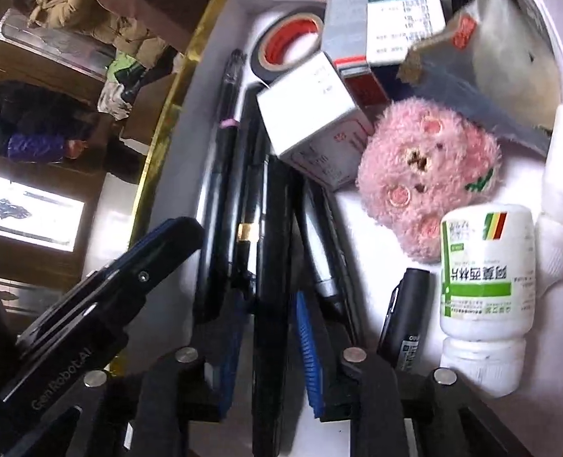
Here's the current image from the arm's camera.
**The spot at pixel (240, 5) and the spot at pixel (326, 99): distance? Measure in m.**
0.173m

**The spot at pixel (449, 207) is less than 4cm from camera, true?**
Nope

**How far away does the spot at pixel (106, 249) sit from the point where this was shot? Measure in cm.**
The camera is 202.0cm from the spot at pixel (106, 249).

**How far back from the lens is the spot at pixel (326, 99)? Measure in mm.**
Around 94mm.

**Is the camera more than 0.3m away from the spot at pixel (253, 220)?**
Nope

